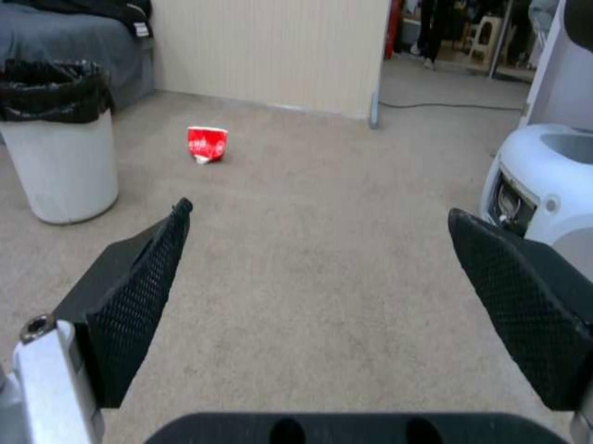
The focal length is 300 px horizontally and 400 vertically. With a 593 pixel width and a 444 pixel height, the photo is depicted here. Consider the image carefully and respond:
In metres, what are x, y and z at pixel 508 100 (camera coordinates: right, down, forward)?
(1.560, -0.691, 2.241)

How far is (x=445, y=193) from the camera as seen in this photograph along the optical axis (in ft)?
3.30

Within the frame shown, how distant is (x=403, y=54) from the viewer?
3.57m

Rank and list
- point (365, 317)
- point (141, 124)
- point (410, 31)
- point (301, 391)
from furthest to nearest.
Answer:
point (410, 31) > point (141, 124) > point (365, 317) > point (301, 391)

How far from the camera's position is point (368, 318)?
0.58 m

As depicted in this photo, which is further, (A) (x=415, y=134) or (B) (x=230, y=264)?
(A) (x=415, y=134)

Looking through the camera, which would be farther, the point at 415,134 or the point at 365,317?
the point at 415,134

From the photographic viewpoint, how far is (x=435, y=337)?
0.56m

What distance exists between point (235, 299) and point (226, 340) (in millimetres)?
79

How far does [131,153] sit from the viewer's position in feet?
3.39

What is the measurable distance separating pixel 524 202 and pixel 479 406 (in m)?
0.38

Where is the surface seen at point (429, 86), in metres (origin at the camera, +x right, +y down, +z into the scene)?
(1.026, -0.808, 2.363)

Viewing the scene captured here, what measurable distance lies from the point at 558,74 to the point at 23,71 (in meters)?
1.82

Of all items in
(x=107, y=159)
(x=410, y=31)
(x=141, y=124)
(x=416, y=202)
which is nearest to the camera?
(x=107, y=159)

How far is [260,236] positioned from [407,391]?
0.42 metres

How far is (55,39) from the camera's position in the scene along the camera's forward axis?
967 mm

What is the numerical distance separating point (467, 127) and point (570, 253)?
1.21 m

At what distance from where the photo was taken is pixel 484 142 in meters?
1.44

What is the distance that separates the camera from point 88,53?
109.5 cm

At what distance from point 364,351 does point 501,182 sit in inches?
19.90

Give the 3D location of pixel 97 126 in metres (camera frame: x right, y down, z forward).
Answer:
(-0.466, -0.170, 0.701)

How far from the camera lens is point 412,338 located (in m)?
0.55

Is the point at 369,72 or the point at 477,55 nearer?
the point at 369,72
